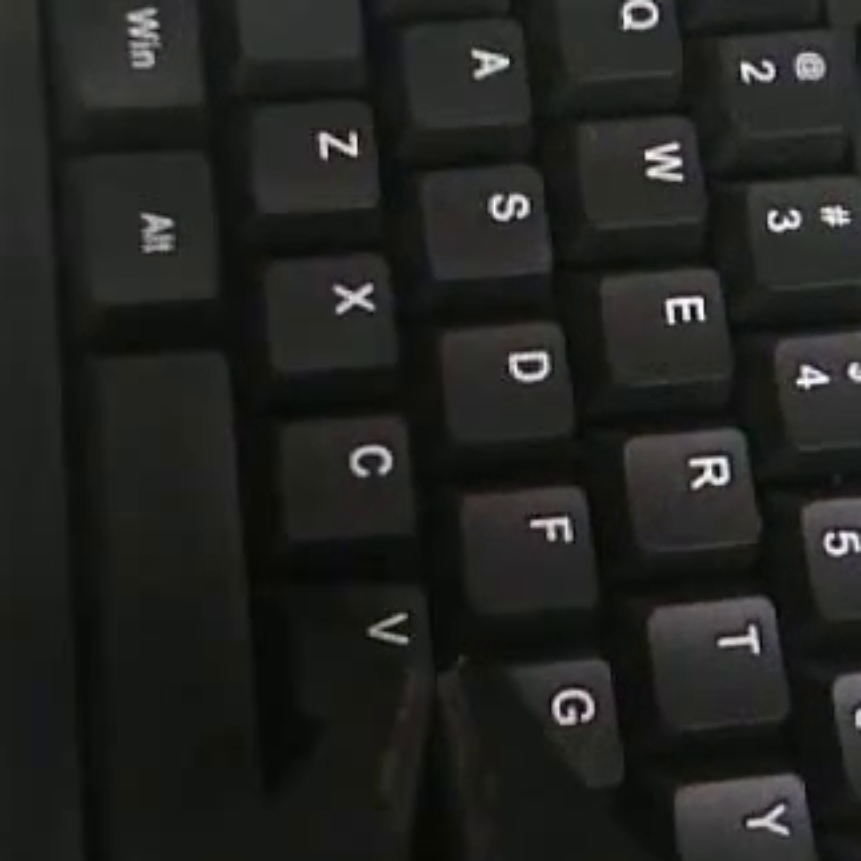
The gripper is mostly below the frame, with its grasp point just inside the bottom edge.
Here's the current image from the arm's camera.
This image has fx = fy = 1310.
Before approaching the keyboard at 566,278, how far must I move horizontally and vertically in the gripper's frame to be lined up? 17 mm to the right; 40 mm up
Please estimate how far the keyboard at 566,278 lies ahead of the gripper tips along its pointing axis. 49 mm
